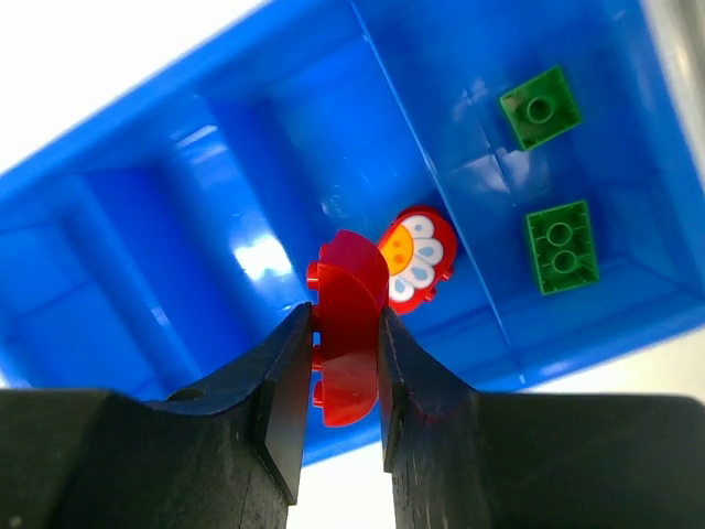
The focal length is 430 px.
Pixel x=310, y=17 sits 7.0 inches from the camera.
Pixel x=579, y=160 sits 9.4 inches from the camera.
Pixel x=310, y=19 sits 7.1 inches from the camera.
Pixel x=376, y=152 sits 10.1 inches from the camera.
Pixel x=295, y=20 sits 6.9 inches from the camera.
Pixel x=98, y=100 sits 10.7 inches from the camera.
